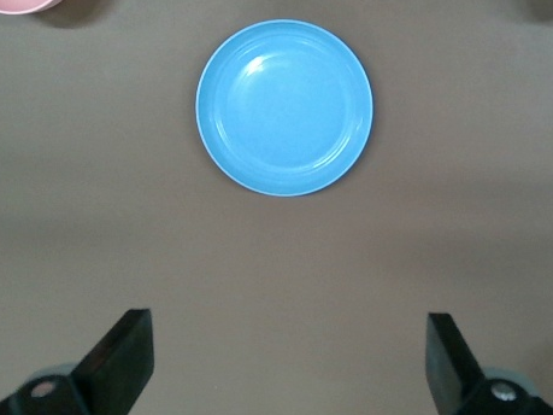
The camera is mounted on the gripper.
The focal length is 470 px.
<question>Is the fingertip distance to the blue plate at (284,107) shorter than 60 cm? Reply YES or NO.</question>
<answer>YES</answer>
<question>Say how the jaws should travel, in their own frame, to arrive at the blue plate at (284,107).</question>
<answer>left by 3.2 cm / up by 6.8 cm / forward by 38.8 cm</answer>
